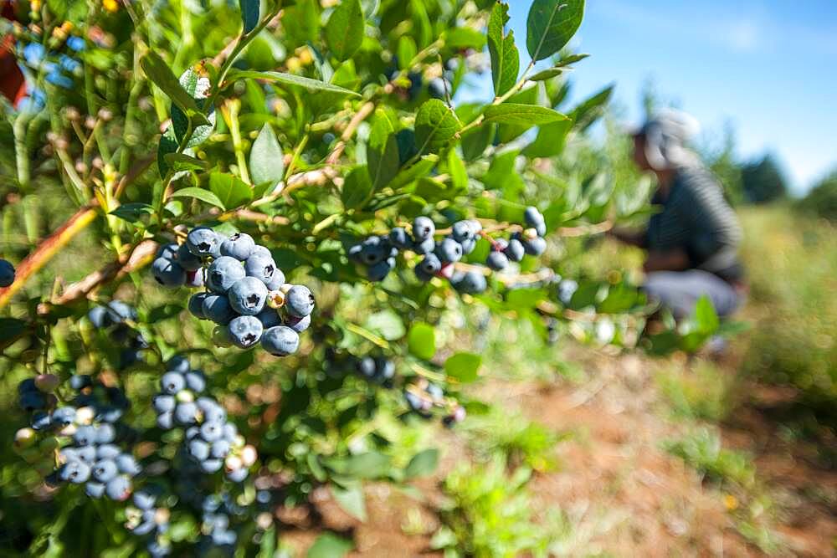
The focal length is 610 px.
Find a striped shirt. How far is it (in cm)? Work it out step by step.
Pixel: (697, 223)
Edge pixels: (672, 181), (732, 280)
Span in pixels = sqrt((732 - 672)^2 + (280 - 181)^2) = 116 px
Physical span: about 57.6 cm
Distance from the camera = focal length * physical span / span in pixels = 610 * 57.6 / 116 = 302.9 cm
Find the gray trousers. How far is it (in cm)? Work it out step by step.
Pixel: (690, 291)
Edge pixels: (643, 285), (740, 298)
Span in pixels = sqrt((740 - 643)^2 + (298 - 285)^2) = 98 px
Physical span: about 50.7 cm
Distance from the camera = focal length * physical span / span in pixels = 610 * 50.7 / 98 = 315.6 cm
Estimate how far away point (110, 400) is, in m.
1.010
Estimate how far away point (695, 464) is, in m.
2.504
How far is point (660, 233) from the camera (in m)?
3.175
